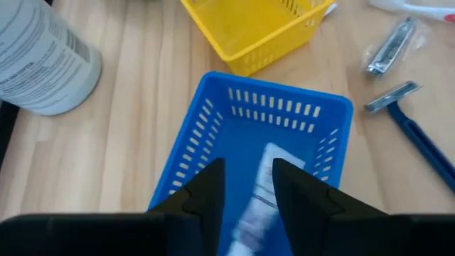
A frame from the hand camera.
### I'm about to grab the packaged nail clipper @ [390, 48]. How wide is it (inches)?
1.2

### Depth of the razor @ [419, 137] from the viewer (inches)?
7.5

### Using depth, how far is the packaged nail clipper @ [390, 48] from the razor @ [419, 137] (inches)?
3.5

